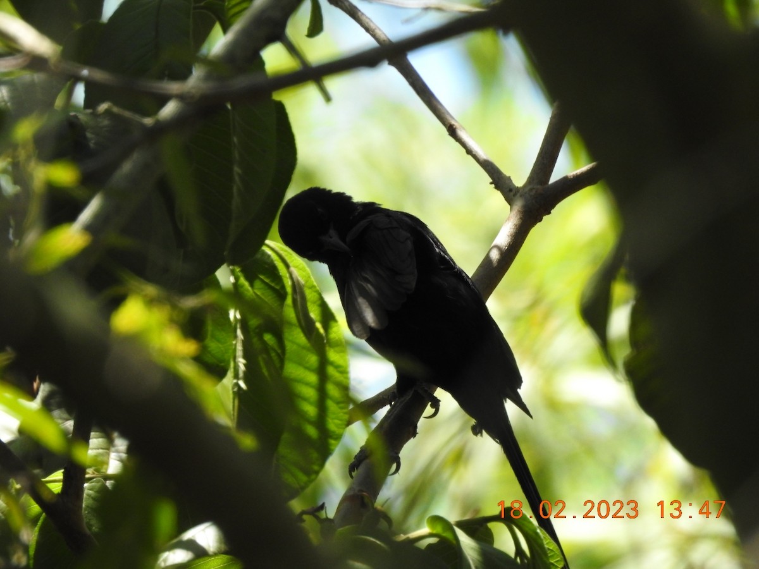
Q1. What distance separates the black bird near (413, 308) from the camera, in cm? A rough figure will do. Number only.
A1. 76

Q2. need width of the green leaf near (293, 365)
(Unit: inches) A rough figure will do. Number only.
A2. 2

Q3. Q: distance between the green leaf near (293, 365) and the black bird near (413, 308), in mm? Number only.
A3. 196

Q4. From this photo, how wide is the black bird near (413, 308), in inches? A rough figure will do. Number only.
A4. 3

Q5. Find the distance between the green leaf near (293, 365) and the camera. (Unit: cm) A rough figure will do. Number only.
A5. 58

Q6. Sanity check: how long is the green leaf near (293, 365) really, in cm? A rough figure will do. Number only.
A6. 12

